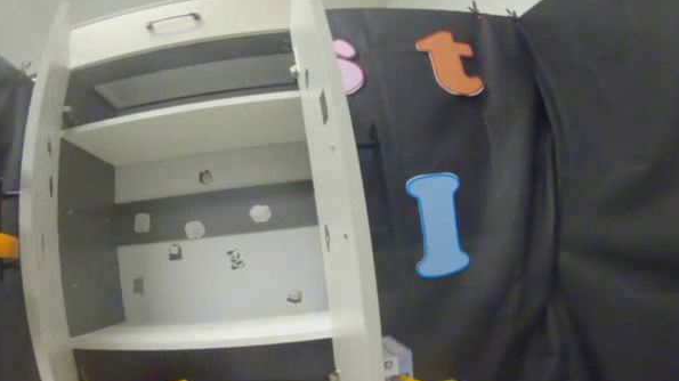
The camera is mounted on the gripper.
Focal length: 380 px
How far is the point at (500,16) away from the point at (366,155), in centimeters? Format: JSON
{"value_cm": 85.5}
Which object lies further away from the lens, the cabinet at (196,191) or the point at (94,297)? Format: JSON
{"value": "cabinet at (196,191)"}
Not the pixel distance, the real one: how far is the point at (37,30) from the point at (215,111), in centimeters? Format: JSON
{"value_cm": 178.9}
